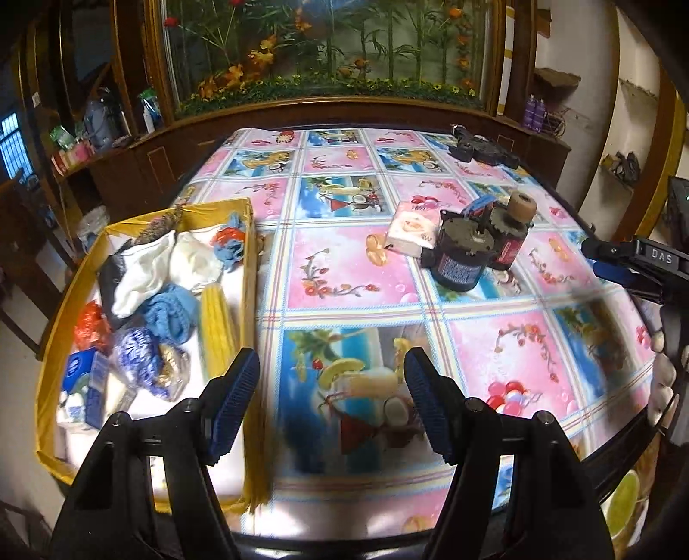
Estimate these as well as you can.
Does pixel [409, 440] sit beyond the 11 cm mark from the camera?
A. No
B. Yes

B.

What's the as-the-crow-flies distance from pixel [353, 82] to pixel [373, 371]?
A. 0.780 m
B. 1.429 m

B.

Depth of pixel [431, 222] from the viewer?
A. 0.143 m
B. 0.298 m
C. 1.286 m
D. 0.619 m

B.

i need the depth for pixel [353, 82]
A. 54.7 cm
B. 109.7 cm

B.

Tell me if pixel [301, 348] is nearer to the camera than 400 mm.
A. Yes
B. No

A.

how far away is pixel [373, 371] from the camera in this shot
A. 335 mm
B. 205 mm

B.

